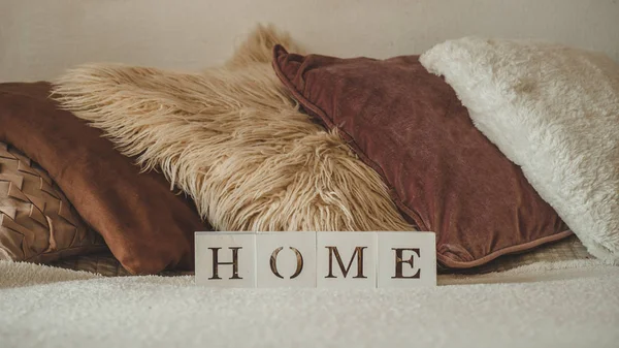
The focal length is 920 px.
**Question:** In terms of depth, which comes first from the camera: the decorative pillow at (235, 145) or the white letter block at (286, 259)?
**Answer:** The white letter block

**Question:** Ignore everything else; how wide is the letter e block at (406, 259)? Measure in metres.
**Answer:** Approximately 0.056 m

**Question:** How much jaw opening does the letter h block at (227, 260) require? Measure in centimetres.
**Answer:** Approximately 6.0 cm

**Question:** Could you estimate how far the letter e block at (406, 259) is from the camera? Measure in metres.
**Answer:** Approximately 0.912 m

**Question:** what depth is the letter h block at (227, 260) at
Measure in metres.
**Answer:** Approximately 0.905 m

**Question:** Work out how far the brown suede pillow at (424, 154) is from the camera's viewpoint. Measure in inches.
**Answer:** Approximately 42.9 in

